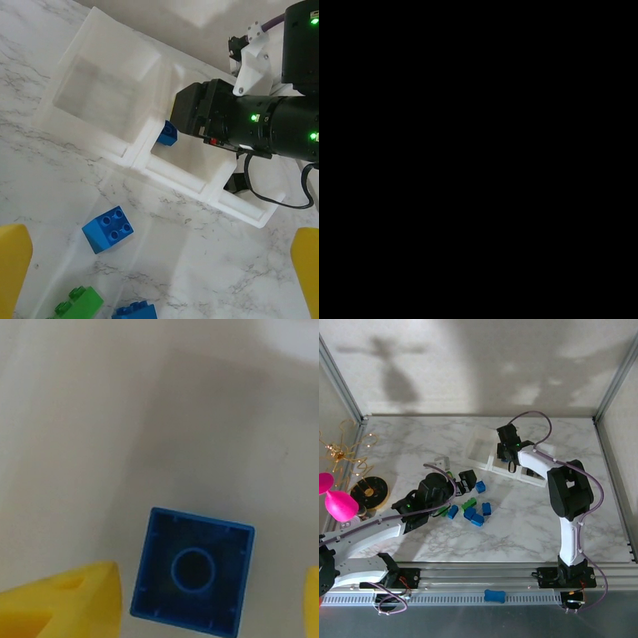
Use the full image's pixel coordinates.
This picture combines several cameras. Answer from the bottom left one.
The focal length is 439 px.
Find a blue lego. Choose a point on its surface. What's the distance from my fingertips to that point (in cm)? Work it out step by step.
Where the fingertips would meet: pixel (212, 586), depth ≈ 9.3 cm
Blue lego: pixel (191, 571), depth ≈ 13.0 cm
Forward = object depth - fingertip depth = 13.0 - 9.3 = 3.7 cm
Right of the fingertips ≈ -0.6 cm
Down from the fingertips ≈ 1.0 cm
Distance = √(forward² + right² + down²) = √(3.7² + (-0.6)² + 1.0²) = 3.9 cm
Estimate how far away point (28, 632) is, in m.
0.072
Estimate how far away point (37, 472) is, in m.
0.093
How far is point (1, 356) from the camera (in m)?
0.090
